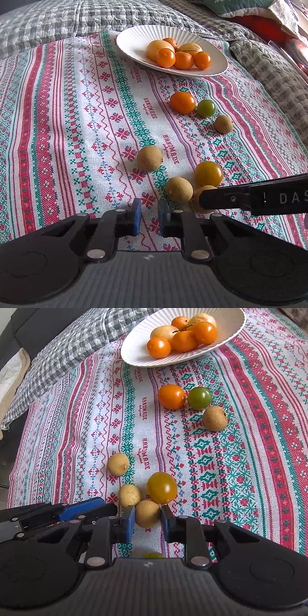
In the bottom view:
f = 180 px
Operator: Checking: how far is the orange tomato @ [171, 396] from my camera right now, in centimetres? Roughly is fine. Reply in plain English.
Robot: Roughly 19 cm from the viewpoint.
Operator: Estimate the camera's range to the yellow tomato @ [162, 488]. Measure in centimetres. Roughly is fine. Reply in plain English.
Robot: It's roughly 16 cm from the lens.
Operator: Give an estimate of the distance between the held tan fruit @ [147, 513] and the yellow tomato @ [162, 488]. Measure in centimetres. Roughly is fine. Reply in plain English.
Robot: The distance is about 3 cm.
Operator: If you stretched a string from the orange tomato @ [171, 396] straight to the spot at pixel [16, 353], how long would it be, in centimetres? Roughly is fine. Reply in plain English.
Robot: About 125 cm.
